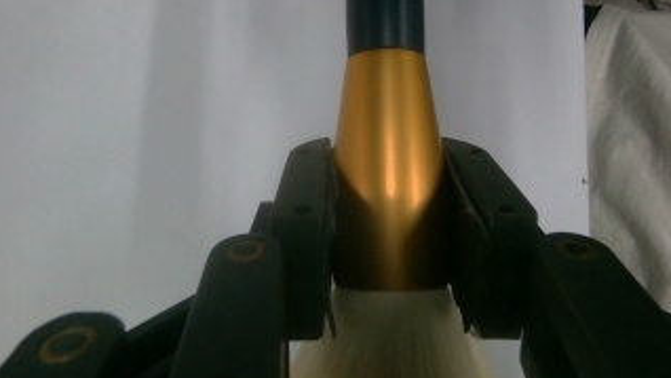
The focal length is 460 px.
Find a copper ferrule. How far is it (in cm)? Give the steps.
Pixel: (389, 157)
Edges: (390, 49), (390, 290)
Size in pixels = 290 - 49 = 241 px
Physical size ≈ 4.1 cm
Depth = focal length · physical size / size in pixels = 460 · 4.1 / 241 = 7.8 cm
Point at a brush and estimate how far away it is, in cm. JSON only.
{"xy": [399, 353], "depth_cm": 7.1}
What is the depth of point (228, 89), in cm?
17.5
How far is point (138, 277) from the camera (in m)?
0.155
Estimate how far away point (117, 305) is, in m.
0.152
